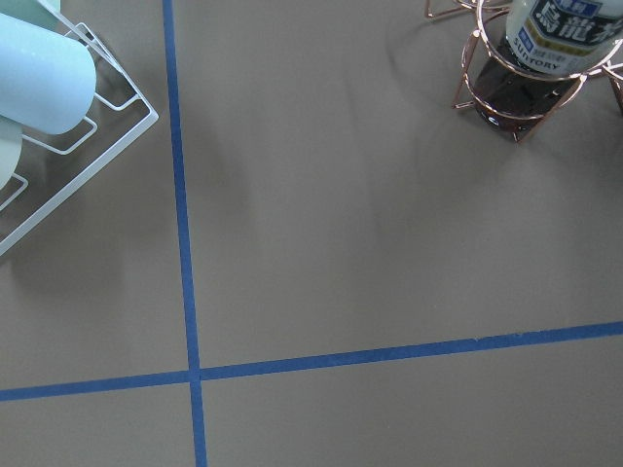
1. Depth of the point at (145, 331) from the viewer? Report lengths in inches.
15.7 in from the camera.
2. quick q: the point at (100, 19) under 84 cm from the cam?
yep
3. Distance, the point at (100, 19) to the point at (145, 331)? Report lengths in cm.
Straight line: 31.2 cm.
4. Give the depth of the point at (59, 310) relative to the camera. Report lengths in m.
0.414 m or so.
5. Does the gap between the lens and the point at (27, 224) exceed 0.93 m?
nope
